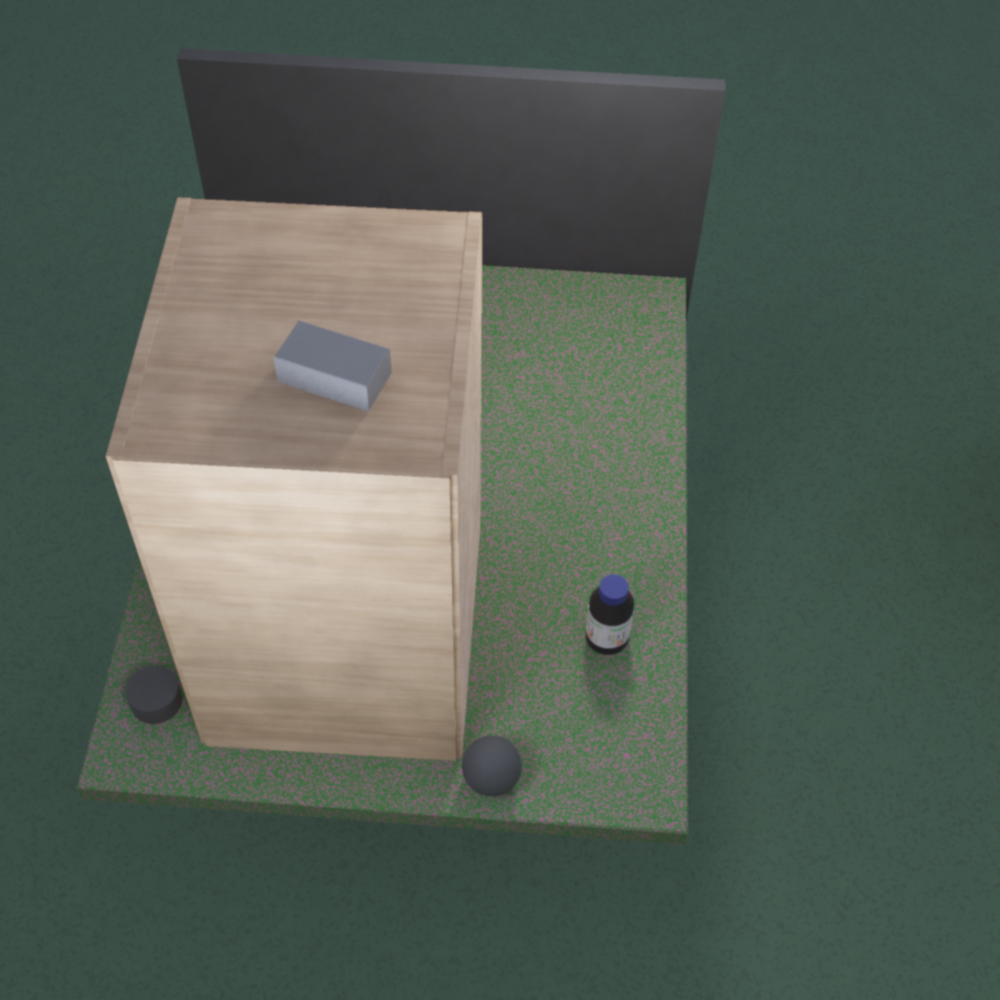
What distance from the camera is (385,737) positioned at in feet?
4.767

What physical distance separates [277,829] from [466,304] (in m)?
1.416

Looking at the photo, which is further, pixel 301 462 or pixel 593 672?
pixel 593 672

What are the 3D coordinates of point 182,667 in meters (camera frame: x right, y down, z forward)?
(-0.299, 0.158, 1.360)

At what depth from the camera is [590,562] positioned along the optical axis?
64.32 inches

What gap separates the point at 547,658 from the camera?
1.559 metres

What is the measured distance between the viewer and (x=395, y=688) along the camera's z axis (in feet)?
4.493

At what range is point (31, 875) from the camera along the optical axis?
2332 millimetres

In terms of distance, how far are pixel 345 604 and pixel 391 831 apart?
1.222 meters

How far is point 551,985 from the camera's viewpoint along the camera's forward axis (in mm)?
2239

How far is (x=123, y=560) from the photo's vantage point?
269.6cm

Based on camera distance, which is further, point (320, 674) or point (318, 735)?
point (318, 735)

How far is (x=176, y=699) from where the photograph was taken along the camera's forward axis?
1500 mm

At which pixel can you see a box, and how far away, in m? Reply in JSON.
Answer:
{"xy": [333, 365], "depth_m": 1.125}

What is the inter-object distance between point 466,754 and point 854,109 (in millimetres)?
2549

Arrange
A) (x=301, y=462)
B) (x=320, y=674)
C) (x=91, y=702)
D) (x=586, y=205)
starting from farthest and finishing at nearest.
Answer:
(x=91, y=702)
(x=586, y=205)
(x=320, y=674)
(x=301, y=462)

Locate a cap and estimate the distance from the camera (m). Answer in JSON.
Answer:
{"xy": [154, 694], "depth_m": 1.494}

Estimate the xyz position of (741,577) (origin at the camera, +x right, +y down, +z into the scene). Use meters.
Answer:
(0.451, 0.145, 2.693)

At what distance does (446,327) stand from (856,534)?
5.694 ft
